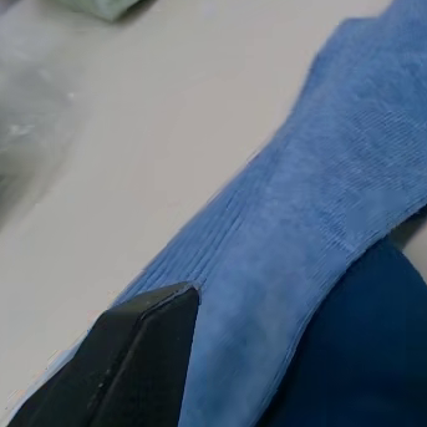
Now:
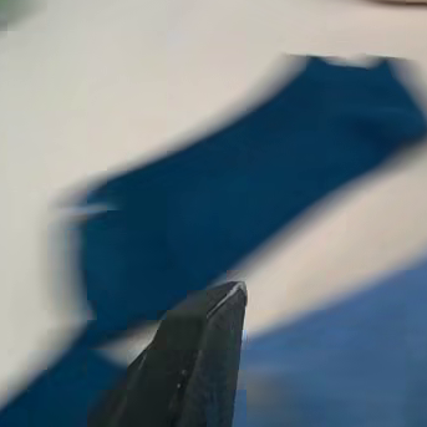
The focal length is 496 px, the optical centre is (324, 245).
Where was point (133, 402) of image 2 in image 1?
on the gripper
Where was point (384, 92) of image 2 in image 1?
out of view
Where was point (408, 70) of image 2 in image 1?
out of view
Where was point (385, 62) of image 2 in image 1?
out of view
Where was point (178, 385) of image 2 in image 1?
on the gripper
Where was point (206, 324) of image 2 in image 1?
on the gripper
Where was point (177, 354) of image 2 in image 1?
on the gripper
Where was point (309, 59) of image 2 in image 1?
out of view
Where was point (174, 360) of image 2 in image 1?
on the gripper
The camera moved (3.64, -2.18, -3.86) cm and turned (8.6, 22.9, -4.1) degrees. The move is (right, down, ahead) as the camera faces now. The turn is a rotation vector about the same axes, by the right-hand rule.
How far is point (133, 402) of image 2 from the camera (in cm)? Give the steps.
In image 1: it moves with the camera, so can't triangulate
Estimated depth ≈ 6.1 cm
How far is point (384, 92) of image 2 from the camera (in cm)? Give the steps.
In image 1: out of view, so can't triangulate
Estimated depth ≈ 25.8 cm
